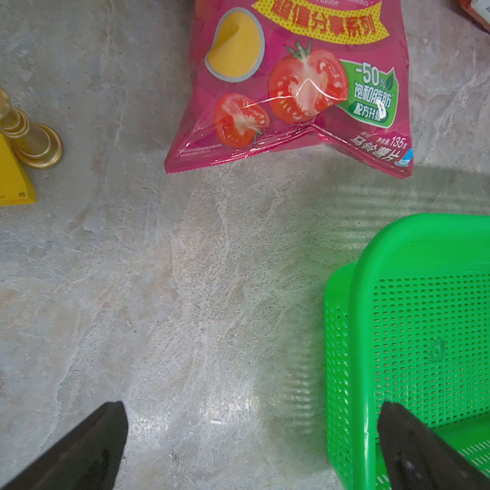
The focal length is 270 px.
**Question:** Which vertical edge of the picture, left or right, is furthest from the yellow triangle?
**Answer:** right

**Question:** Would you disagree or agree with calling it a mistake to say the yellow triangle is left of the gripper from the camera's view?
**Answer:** disagree

